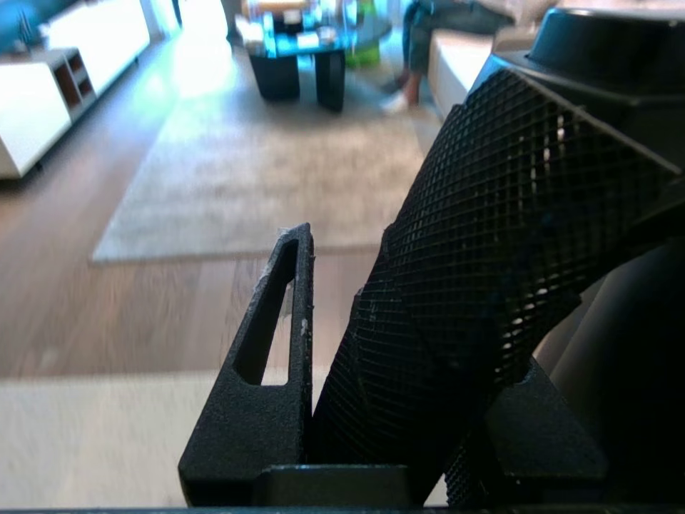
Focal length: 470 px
### what is distance of the surface at <148, 31> to the camera
(a) 3.8 m
(b) 2.2 m
a

### what is distance of the surface at <76, 413> to the camera
(a) 0.2 m
(b) 0.3 m
(c) 0.6 m
(d) 0.1 m
b

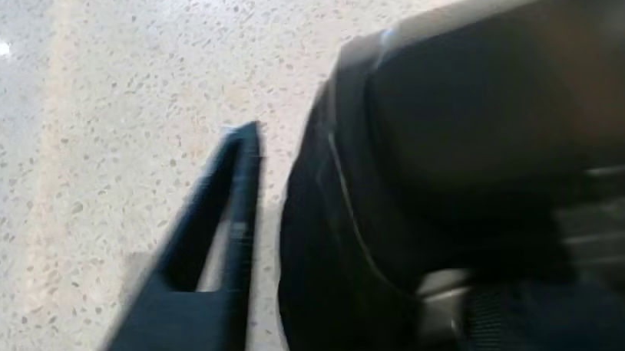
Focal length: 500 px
### what is distance of the surface at <161, 64> to the camera
A rough figure will do.
0.3 m

### what is distance of the surface at <32, 300> to the camera
A rough figure will do.
0.2 m

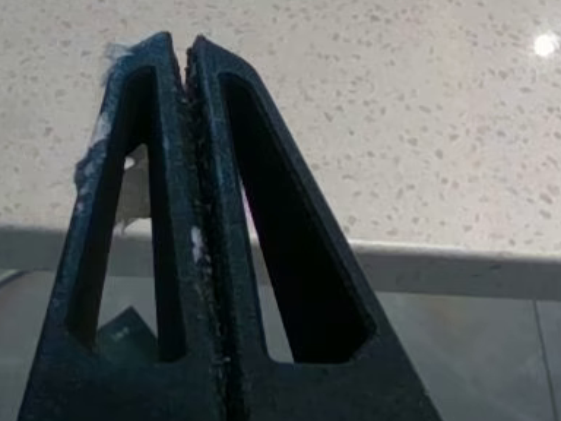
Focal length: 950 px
### what is distance of the surface at <485, 34> to the camera
(a) 0.3 m
(b) 0.4 m
b

### what is distance of the surface at <456, 174> to the camera
(a) 0.4 m
(b) 0.8 m
a

